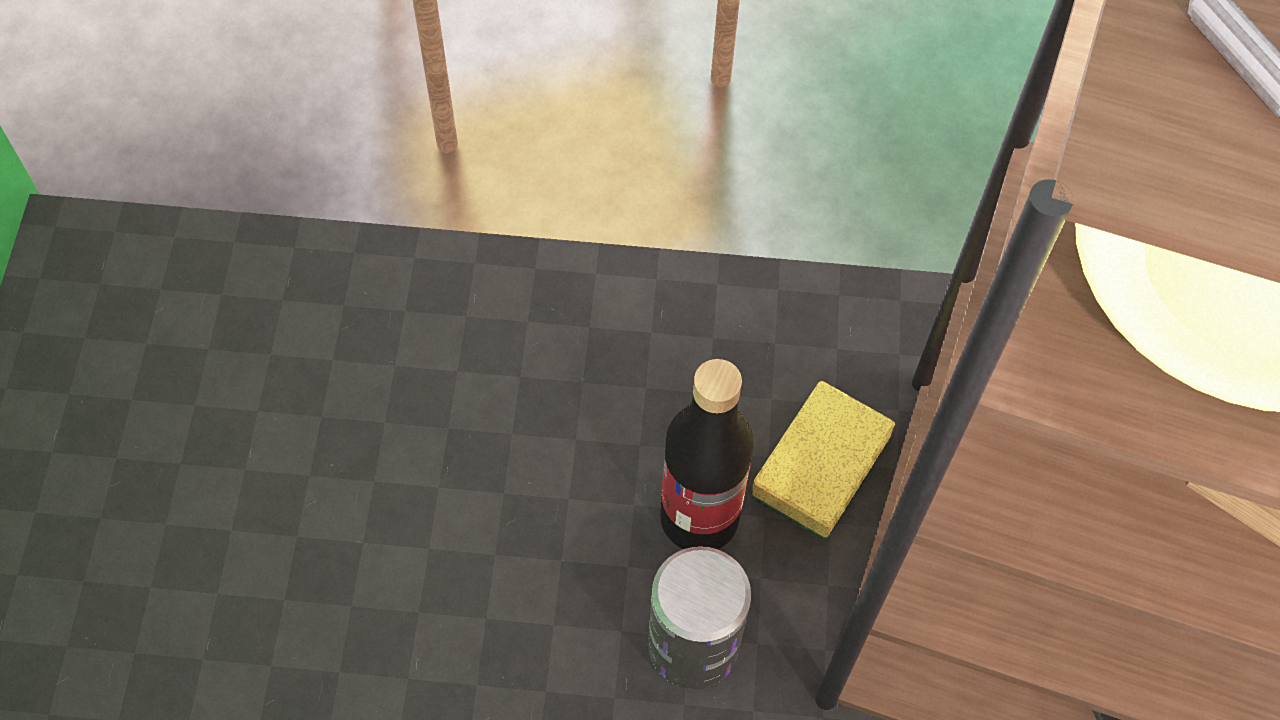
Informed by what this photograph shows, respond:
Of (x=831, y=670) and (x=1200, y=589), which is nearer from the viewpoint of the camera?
(x=1200, y=589)

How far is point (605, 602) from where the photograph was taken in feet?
3.865

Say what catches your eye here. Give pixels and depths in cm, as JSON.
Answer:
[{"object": "can", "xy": [697, 616], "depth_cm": 104.8}, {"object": "bottle", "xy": [707, 461], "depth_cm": 106.1}]

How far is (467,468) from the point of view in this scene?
4.020ft

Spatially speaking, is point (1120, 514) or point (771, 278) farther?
point (771, 278)

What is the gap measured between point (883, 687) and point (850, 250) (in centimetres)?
97.6

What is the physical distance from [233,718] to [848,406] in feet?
1.662

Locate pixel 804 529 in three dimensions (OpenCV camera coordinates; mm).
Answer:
(124, 128, 1206)

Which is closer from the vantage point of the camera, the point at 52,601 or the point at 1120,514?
the point at 1120,514

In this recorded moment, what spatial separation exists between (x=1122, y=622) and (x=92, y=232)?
2.825 feet

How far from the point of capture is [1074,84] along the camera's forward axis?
30.92 inches

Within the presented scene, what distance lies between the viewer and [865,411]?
121.9 centimetres

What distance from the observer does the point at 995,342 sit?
2.106 ft

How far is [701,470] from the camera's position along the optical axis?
3.504ft

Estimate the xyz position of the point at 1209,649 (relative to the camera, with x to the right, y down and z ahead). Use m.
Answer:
(0.354, 0.180, 0.991)

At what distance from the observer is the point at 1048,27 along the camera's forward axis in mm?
871

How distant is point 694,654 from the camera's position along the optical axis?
1.070 m

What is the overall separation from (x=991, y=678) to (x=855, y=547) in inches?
5.41
